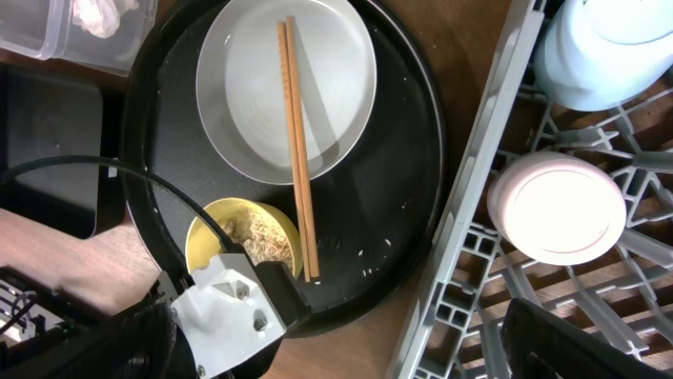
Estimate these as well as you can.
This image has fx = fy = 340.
Pulling the yellow bowl at [227, 208] toward the side edge of the photo it's closest to: right or left? Answer: Left.
To reach the yellow bowl at [227, 208] from the image centre, should the gripper move towards or away from the image's left edge? Answer: Towards.
